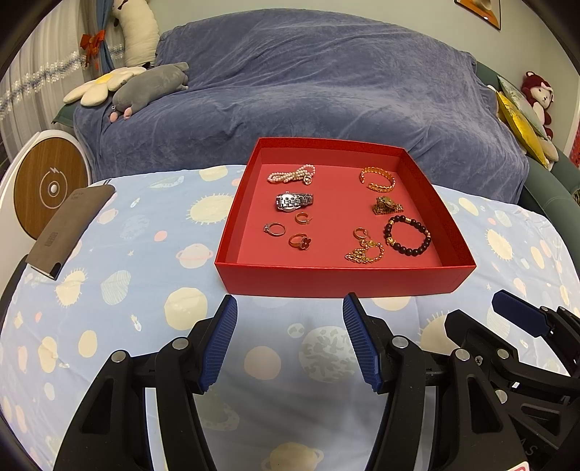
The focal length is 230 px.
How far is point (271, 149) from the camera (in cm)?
33.5
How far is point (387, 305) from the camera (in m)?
0.20
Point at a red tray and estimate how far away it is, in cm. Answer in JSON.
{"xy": [343, 200], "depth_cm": 29.7}
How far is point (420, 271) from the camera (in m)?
0.17
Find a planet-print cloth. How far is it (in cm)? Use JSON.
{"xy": [290, 403], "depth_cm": 14.0}
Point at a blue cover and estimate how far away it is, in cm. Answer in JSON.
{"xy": [266, 72], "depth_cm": 84.1}
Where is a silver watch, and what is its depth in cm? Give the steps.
Location: (286, 201)
Endpoints: (276, 201), (313, 201)
Size in the image = 313 - 276 = 37 px
True size ≈ 4.7 cm
Depth = focal length · true size / size in the image = 230 · 4.7 / 37 = 29.2 cm
